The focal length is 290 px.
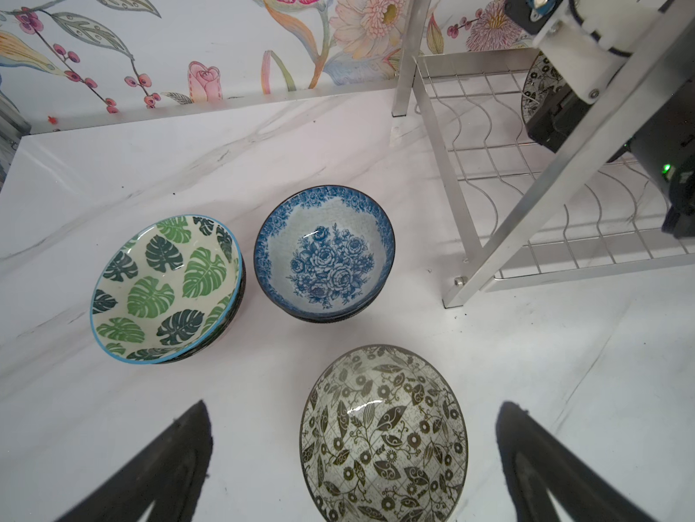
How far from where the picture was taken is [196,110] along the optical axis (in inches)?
17.11

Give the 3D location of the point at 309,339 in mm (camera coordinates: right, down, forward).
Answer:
(-37, 70, 285)

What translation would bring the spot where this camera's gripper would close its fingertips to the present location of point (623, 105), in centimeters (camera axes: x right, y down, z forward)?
(9.8, -10.1, 0.6)

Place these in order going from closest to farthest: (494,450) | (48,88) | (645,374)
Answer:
(494,450)
(645,374)
(48,88)

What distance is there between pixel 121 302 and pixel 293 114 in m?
0.293

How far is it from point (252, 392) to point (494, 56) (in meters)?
0.469

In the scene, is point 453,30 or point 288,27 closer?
point 288,27

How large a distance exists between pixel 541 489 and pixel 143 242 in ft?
1.001

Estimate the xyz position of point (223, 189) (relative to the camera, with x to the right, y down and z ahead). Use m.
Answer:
(-0.149, -0.081, 0.355)

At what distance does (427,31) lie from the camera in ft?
1.369

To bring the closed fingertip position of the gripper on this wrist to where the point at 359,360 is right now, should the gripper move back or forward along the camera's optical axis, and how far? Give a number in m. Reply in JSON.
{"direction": "forward", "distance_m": 0.125}

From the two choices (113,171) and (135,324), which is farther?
(113,171)

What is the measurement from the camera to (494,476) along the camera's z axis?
24.2 cm

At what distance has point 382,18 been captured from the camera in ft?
1.292

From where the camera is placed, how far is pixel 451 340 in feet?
0.930

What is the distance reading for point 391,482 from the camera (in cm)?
22.0

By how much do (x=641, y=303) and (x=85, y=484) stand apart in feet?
1.748

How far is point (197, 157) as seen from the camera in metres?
0.375

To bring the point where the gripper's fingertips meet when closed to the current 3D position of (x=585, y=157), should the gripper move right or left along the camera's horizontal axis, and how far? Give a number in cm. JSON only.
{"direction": "right", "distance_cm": 10.1}

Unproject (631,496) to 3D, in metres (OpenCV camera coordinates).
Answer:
(0.231, 0.179, 0.235)

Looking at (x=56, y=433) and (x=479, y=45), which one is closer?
(x=56, y=433)

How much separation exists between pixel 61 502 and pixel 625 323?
0.521 m

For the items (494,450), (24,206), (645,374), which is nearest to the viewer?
(494,450)

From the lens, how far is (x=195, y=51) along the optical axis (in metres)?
0.387

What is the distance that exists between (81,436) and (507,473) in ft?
1.083

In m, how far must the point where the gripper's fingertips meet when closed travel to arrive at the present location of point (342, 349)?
0.187

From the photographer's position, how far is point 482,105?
0.405 metres
